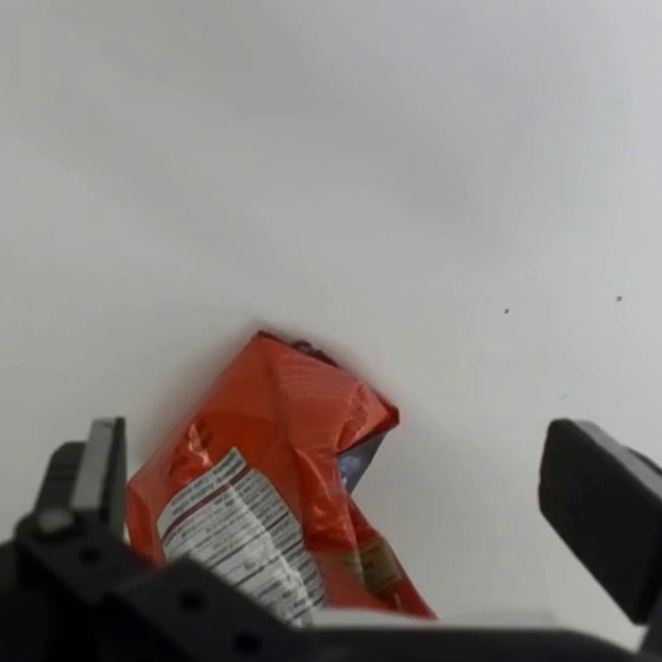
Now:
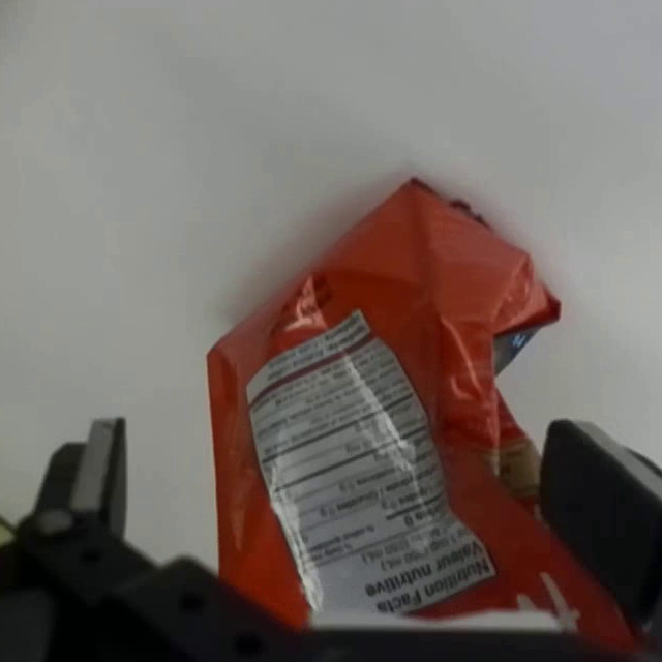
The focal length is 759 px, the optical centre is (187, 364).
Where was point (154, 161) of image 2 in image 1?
[50, 340]
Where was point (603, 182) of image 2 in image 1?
[405, 316]
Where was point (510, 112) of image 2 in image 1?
[322, 275]
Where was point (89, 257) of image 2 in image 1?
[6, 422]
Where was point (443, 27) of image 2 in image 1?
[257, 222]
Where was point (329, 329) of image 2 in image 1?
[214, 465]
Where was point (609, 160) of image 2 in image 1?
[405, 301]
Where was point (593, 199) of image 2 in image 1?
[401, 329]
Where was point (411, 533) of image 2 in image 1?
hidden
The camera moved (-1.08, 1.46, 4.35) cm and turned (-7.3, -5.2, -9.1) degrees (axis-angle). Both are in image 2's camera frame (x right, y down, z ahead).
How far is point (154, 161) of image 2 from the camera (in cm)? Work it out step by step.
Match in image 1: (50, 340)
Lens distortion: small
With the camera's turn undone = (50, 340) rotated by (7.3, 5.2, 9.1) degrees = (132, 227)
Disparity in y = 227 - 161 = 66 px
Pixels from centre = 227 - 364 = -137 px
Depth = (focal length * move down - pixels from centre * move ahead) / disparity = (759 * 1.46 - (-137) * 4.35) / 66 = (1108.14 - (-595.95)) / 66 = 1704.09 / 66 = 25.8 cm
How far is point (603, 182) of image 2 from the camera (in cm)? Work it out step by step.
Match in image 1: (405, 316)
Lens distortion: small
With the camera's turn undone = (405, 316) rotated by (7.3, 5.2, 9.1) degrees = (498, 257)
Disparity in x = 498 - 603 = -105 px
Pixels from centre = 498 - 187 = 311 px
Depth = (focal length * move right - pixels from centre * move ahead) / disparity = (759 * (-1.08) - 311 * 4.35) / (-105) = (-819.72 - 1352.85) / (-105) = -2172.57 / (-105) = 20.7 cm
